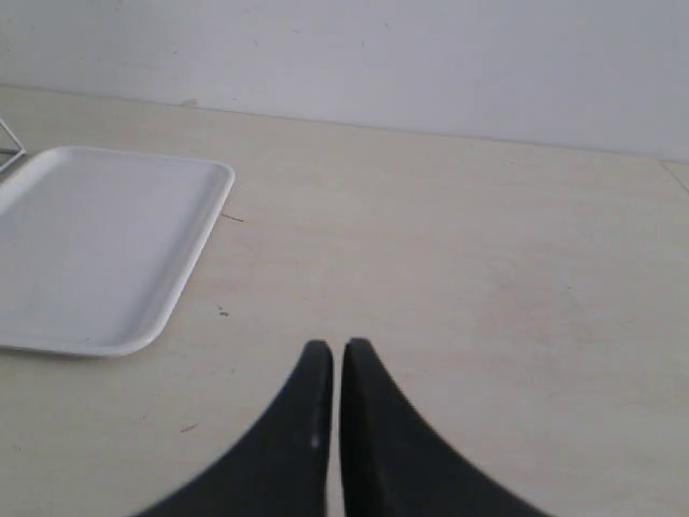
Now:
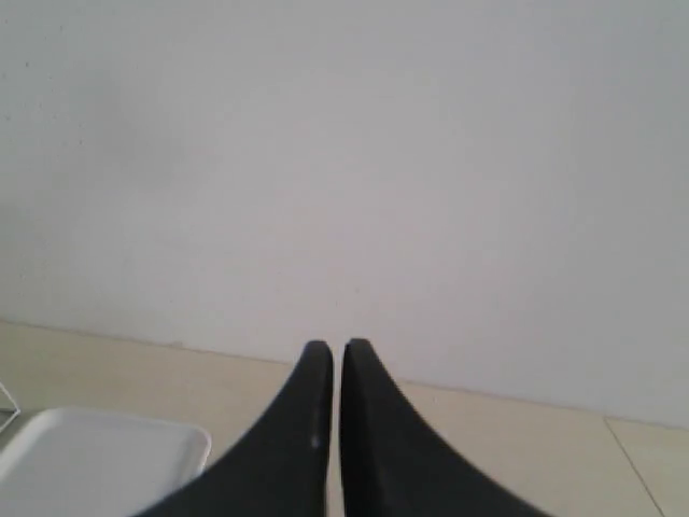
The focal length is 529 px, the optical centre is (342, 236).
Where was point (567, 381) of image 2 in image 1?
[626, 123]
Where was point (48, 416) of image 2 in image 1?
[56, 154]
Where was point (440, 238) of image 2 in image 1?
out of view
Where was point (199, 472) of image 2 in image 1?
[224, 198]
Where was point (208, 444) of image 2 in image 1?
[231, 176]
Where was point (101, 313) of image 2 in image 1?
[102, 67]
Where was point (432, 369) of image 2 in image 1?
[472, 118]
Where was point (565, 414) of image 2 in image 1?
[619, 160]
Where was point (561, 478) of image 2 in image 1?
[615, 209]
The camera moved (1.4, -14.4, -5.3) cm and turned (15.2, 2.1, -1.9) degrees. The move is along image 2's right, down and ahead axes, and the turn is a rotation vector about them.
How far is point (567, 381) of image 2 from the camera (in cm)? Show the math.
Same point in image 1: (626, 123)
Lens distortion: small
Without the rotation = (626, 123) rotated by (-15.2, -2.1, 1.9) degrees = (598, 275)
Disparity in y = 275 - 381 = -106 px
Pixels from centre = 275 - 236 = 39 px
Depth = (focal length * move down - pixels from centre * move ahead) / disparity = (529 * (-14.4) - 39 * (-5.3)) / (-106) = (-7617.6 - (-206.7)) / (-106) = -7410.9 / (-106) = 69.9 cm
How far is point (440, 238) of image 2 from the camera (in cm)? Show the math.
Same point in image 1: out of view, so can't triangulate
Estimated depth: about 64.7 cm
